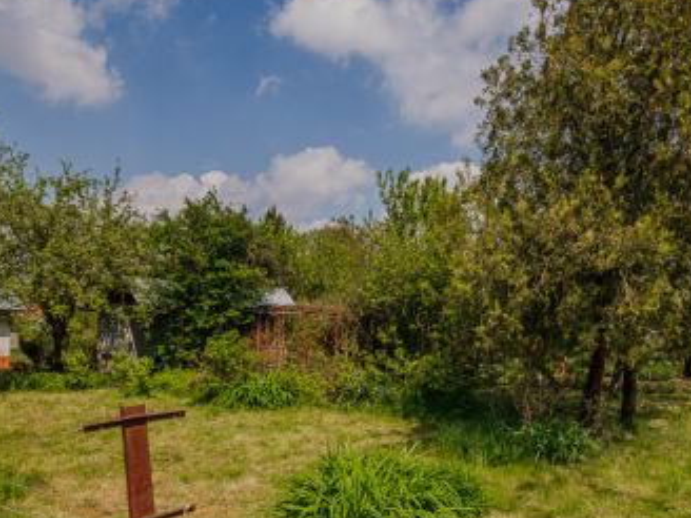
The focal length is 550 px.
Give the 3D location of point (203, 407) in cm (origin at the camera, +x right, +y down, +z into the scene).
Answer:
(-340, 371, 1378)

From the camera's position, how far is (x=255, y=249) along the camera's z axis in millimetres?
21357

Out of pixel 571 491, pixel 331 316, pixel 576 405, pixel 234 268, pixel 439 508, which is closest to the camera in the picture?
pixel 439 508

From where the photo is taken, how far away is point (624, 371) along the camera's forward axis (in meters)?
10.2

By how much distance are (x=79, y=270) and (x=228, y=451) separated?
447 inches

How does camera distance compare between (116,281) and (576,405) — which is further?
(116,281)

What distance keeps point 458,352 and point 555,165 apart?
3673 millimetres

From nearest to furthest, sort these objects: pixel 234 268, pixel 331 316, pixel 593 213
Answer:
pixel 593 213 → pixel 331 316 → pixel 234 268

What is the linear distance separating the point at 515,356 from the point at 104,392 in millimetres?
13097

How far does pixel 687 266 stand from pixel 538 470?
4230mm

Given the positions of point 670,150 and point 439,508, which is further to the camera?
point 670,150

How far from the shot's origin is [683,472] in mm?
7168

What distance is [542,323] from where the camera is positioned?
27.2 ft

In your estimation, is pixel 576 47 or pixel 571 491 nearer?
pixel 571 491

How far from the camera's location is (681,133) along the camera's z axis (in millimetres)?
8250

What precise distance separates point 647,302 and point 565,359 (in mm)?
1839

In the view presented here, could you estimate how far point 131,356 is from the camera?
2097cm

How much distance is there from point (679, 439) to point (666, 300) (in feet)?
9.85

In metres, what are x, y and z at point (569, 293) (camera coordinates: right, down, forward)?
(3.48, 0.54, 8.10)

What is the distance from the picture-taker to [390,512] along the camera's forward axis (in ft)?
16.2

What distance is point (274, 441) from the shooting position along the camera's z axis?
32.9 feet

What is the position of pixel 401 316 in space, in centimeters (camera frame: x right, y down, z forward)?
(156, 158, 1450)

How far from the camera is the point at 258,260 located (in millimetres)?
21967
